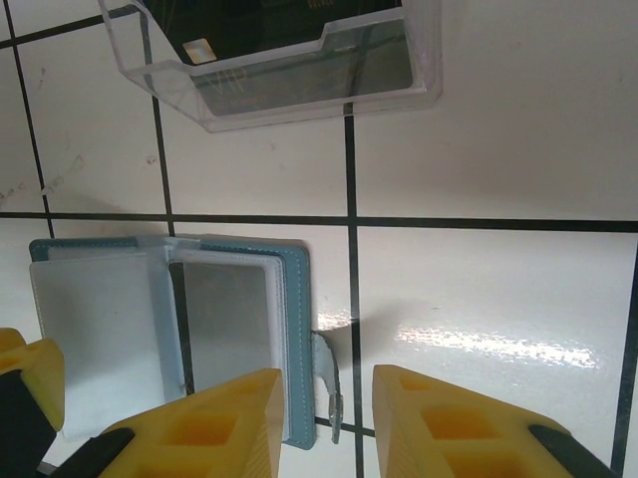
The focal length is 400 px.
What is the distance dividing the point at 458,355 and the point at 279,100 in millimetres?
125

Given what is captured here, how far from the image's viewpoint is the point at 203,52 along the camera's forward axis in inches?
5.70

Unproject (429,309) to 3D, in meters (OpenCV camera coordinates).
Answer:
(0.045, 0.027, 0.160)

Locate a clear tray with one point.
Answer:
(299,81)

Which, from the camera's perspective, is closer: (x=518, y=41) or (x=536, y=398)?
(x=518, y=41)

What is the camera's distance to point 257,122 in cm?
17.1

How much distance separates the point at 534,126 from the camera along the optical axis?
0.132 meters

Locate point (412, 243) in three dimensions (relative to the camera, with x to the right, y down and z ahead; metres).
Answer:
(0.037, 0.000, 0.157)

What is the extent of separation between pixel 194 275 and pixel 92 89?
115 mm

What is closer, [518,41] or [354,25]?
[354,25]

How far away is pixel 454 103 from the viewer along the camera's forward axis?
0.459ft

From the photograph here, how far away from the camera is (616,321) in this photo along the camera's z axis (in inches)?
5.28

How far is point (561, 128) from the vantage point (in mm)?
129

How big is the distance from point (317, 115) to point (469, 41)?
0.199ft

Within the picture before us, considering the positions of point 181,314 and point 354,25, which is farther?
point 181,314

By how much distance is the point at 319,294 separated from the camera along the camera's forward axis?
0.585ft

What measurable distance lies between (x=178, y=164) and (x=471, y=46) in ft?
0.455

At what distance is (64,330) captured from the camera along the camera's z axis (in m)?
0.193
